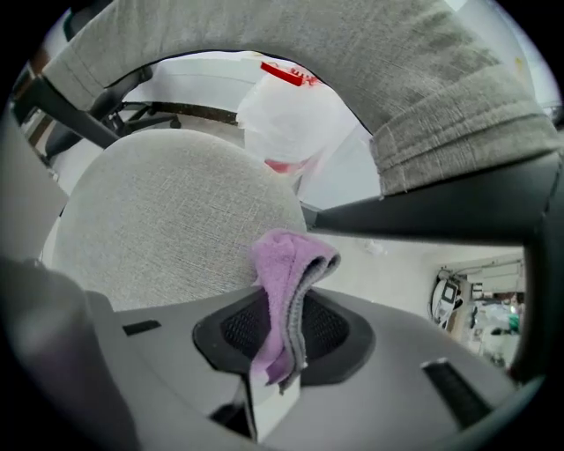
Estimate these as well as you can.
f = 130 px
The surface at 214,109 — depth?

about 65.7 cm

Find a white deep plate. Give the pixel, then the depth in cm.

white deep plate not visible

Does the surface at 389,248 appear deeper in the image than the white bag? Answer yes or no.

yes

